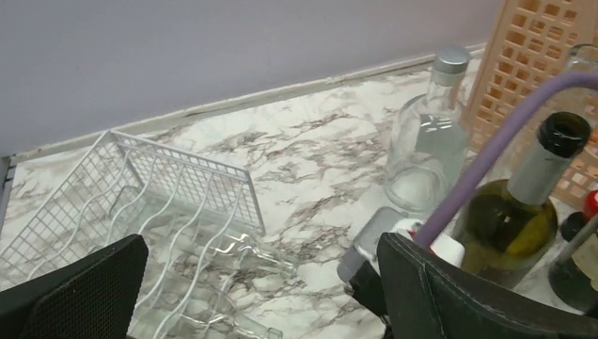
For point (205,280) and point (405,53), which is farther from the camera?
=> point (405,53)
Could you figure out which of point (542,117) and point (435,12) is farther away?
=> point (435,12)
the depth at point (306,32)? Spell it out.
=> six hundred ninety-eight millimetres
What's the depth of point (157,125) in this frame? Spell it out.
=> seven hundred twenty-six millimetres
